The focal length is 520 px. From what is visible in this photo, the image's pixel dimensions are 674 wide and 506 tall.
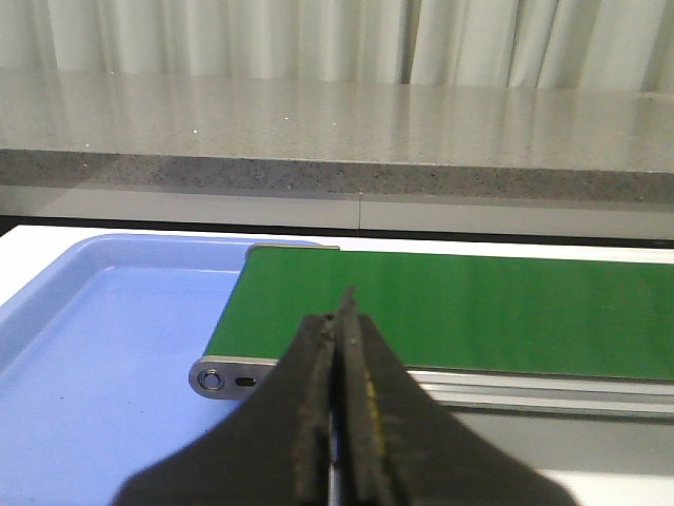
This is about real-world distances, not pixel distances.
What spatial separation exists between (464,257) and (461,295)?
0.062 metres

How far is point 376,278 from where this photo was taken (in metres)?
0.397

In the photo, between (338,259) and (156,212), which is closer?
(338,259)

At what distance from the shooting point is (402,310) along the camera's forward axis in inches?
14.10

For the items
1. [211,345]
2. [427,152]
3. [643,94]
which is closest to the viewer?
[211,345]

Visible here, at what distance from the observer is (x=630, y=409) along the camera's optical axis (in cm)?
30.4

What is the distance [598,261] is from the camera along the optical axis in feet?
1.409

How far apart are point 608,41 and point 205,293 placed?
1.046 meters

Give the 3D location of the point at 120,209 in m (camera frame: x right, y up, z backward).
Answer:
(-0.265, 0.025, -0.632)

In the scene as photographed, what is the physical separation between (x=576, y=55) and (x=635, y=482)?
1.028 meters

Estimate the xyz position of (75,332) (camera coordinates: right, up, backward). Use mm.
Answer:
(-217, -85, -431)

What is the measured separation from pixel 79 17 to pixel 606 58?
112.2 centimetres

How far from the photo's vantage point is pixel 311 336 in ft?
0.339

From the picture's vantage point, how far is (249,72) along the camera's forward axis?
114.3cm

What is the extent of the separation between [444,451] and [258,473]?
0.078 ft

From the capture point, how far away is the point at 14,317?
40.3cm

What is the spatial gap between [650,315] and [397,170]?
1.000ft

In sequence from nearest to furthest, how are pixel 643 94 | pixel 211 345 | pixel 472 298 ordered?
1. pixel 211 345
2. pixel 472 298
3. pixel 643 94

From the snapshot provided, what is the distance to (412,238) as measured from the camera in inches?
25.27

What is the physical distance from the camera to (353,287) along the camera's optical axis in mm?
385

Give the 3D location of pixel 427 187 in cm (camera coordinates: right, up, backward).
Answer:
(10.4, 5.0, -60.2)

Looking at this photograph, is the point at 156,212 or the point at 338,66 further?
the point at 338,66

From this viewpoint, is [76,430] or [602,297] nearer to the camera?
[76,430]
